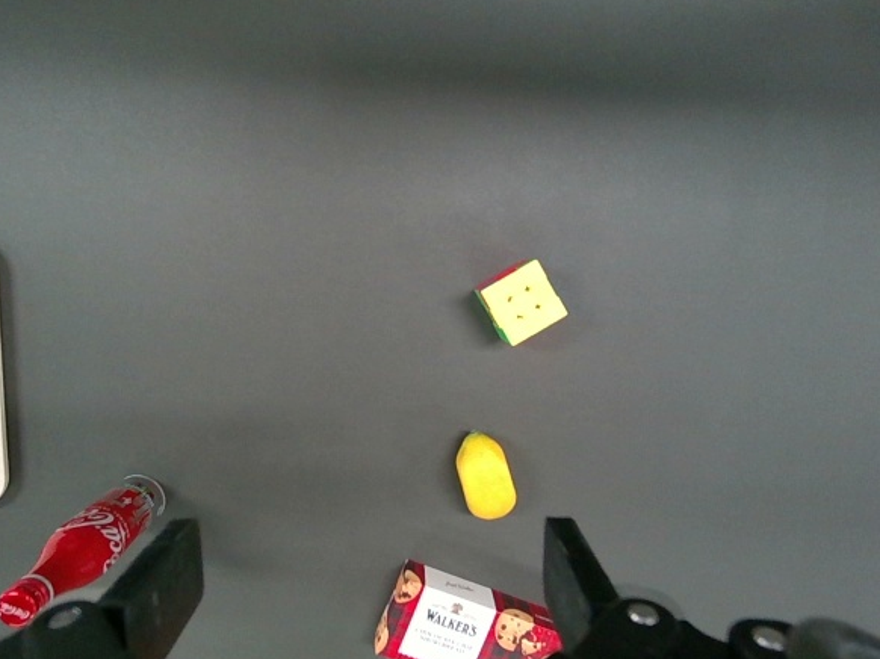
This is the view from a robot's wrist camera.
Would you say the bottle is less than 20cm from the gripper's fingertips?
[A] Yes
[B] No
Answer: B
